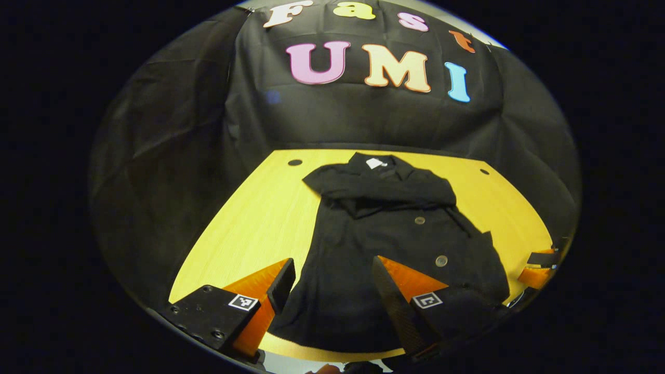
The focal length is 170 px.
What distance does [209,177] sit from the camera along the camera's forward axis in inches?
22.60

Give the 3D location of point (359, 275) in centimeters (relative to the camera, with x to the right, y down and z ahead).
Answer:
(3.9, 14.2, 20.6)

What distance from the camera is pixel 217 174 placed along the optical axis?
0.645 meters

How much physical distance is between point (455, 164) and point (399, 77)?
523 mm

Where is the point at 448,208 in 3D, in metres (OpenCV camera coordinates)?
(0.260, 0.049, 0.301)

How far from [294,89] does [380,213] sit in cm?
74.2

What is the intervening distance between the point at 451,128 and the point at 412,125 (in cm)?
24.4

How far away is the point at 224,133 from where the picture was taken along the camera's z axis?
67.5 cm

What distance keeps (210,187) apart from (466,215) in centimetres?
91.9

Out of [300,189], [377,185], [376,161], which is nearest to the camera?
[377,185]

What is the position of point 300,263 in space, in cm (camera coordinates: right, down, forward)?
(-5.1, 13.6, 23.8)

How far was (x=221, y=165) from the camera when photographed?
67.1 centimetres

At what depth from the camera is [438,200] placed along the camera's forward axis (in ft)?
0.991

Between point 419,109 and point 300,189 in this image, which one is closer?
point 300,189

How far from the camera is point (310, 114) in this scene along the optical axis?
0.733 m

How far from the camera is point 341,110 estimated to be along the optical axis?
0.708 m

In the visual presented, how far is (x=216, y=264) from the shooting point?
0.706 ft

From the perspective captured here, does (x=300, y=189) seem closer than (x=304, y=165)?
Yes

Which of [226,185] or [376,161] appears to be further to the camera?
[226,185]

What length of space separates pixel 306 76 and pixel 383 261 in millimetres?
840

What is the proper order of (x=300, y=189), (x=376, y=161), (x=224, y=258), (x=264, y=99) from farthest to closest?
(x=264, y=99), (x=376, y=161), (x=300, y=189), (x=224, y=258)

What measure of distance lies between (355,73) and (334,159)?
48.8 centimetres

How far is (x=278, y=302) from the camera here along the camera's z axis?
8.1 cm
